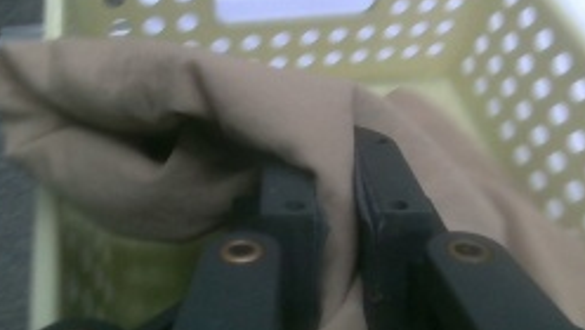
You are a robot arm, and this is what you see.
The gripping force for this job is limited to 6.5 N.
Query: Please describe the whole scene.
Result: A dark two-fingered gripper is holding a piece of brownish-tan fabric. Around and behind it is a pale yellow-green plastic basket with rows of holes in its sides. The picture is somewhat blurry.
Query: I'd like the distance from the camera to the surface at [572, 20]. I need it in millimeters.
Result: 216
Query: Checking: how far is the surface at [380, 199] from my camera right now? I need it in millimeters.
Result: 83
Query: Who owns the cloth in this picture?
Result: I can't tell from the photo who owns the cloth.
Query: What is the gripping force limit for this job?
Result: 6.5 N
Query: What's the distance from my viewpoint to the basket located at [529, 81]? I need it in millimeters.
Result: 238
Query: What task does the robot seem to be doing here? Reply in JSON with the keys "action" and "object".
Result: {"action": "moving into or out of a basket", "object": "cloth"}
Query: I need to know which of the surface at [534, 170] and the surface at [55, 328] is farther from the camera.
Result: surface at [534, 170]
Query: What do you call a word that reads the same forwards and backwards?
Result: A palindrome
